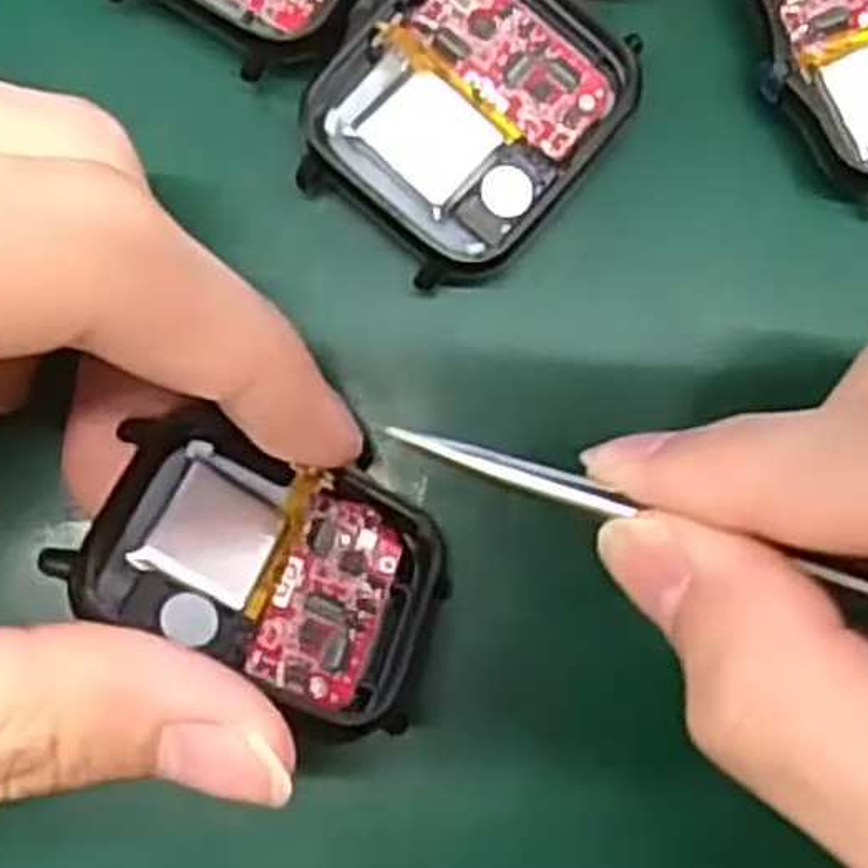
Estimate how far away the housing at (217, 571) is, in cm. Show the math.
Edge pixels: (37, 557), (407, 725)
Real size ≈ 5.4 cm
Apparent size = √((407 - 37)² + (725 - 557)²) = 406 px
Focal length ≈ 1180 px
Depth = focal length · real size / apparent size = 1180 · 5.4 / 406 = 15.7 cm
